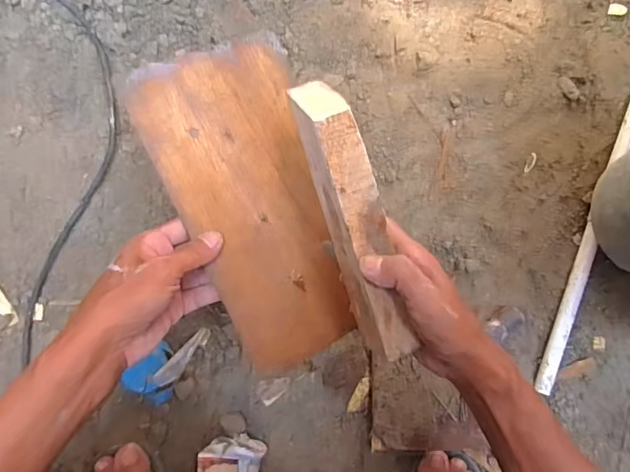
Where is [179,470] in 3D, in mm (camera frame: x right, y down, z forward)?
(-158, 278, 586)

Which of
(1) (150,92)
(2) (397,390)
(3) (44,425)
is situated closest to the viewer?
(3) (44,425)

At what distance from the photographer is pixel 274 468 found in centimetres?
58.4

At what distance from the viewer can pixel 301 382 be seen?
58.7 centimetres

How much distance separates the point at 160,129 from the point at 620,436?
638 millimetres

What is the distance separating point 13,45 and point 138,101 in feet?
0.935

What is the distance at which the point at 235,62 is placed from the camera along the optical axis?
0.442 m

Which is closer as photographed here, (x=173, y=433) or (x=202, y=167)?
(x=202, y=167)

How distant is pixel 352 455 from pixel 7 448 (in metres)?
0.381

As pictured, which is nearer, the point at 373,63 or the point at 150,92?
the point at 150,92

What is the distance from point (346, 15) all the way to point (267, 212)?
321mm

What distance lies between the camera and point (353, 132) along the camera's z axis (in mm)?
352

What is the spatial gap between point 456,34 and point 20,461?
62.9cm

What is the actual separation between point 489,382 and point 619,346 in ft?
1.099

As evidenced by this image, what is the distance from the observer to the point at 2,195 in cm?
60.1

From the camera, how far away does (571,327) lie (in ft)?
1.853

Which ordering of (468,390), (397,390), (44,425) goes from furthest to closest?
1. (397,390)
2. (468,390)
3. (44,425)

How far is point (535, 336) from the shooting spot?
58.3 cm

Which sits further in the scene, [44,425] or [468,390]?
[468,390]

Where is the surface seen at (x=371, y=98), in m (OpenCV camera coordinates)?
(0.076, -0.181, 0.612)

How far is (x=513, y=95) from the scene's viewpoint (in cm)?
60.8

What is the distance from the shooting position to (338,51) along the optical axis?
616 mm

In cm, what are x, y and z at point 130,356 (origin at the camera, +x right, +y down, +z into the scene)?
(-14.1, 9.4, 38.5)
